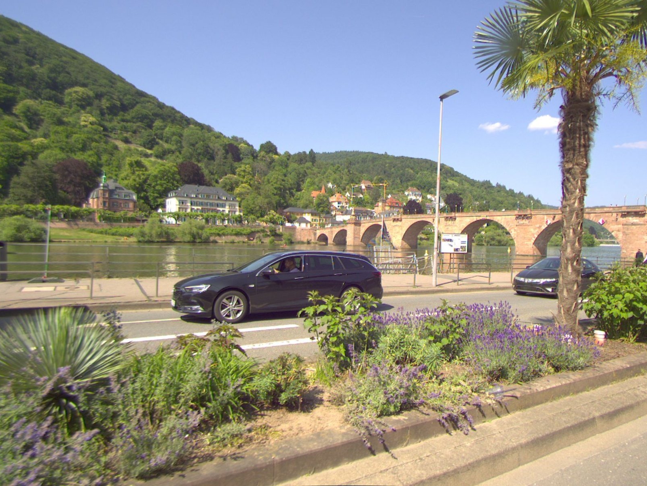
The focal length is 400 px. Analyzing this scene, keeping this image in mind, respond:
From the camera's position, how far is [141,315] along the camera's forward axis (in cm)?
871

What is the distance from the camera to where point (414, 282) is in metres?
15.3

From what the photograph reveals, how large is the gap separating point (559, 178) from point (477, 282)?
475 inches

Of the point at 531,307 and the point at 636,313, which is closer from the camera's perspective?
the point at 636,313

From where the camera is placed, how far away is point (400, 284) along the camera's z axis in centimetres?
1455

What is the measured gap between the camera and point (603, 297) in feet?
17.8

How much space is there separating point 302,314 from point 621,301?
5932mm

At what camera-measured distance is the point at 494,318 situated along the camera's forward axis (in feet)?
15.9

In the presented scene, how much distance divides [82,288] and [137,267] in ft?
10.1

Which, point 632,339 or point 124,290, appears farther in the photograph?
point 124,290

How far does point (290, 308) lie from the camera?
963cm

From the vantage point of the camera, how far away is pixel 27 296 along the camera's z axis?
9793 mm

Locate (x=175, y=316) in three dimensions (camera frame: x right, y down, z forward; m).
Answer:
(-3.07, 1.48, 8.53)

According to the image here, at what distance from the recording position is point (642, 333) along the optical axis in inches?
225

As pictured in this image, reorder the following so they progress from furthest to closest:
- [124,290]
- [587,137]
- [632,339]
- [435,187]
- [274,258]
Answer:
[435,187], [124,290], [274,258], [632,339], [587,137]

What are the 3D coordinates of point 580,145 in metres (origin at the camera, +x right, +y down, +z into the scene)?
(3.18, -1.15, 4.71)

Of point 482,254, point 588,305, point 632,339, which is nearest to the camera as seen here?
point 632,339

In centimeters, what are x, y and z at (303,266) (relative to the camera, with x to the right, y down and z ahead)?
(-43, 51, 908)

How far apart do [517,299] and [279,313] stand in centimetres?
779

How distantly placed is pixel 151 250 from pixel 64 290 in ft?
12.1

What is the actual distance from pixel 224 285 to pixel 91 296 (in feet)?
13.1

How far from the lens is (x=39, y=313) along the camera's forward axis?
8.69 meters

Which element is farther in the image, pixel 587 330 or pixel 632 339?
pixel 587 330
